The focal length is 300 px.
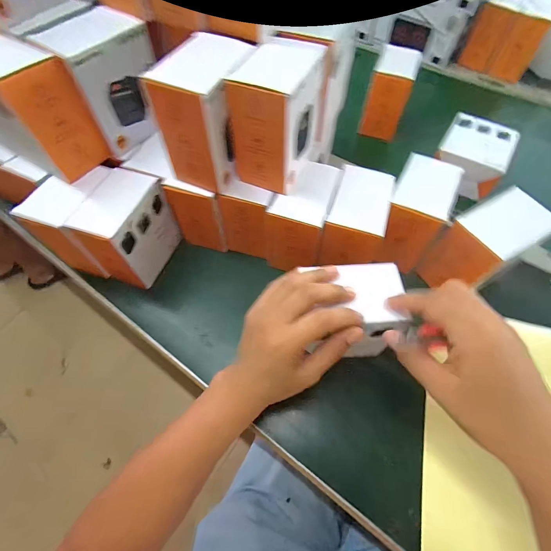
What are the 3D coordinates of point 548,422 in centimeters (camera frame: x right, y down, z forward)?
(17.3, 9.3, 18.8)

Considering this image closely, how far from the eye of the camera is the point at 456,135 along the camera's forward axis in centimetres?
48.8

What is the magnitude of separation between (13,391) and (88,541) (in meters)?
1.57

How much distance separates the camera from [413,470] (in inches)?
11.86

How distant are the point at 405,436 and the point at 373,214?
0.24m

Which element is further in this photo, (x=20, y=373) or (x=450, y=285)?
(x=20, y=373)

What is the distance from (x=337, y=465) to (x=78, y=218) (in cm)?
39.9

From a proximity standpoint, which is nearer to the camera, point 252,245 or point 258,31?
point 258,31

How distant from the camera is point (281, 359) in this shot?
0.25 metres

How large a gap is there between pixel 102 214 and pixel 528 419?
1.449ft

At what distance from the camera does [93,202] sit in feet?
1.16

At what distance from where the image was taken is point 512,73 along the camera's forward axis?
618mm

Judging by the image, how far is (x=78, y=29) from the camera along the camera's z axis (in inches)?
12.00

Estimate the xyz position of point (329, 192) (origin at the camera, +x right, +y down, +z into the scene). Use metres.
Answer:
(0.063, -0.096, 0.346)

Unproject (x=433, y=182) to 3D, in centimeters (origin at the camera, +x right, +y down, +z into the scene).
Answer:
(18.8, -11.0, 35.3)

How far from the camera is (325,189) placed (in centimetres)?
34.9

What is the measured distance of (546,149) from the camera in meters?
0.67

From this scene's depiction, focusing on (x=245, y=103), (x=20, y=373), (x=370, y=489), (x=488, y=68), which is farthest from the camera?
(x=20, y=373)

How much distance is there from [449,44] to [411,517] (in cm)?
83.5

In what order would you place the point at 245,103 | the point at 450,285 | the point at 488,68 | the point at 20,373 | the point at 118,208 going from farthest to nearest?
the point at 20,373 → the point at 488,68 → the point at 118,208 → the point at 245,103 → the point at 450,285

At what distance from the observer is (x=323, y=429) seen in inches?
13.47

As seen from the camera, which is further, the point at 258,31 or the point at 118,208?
the point at 118,208

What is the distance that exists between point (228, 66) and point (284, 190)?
0.13 meters
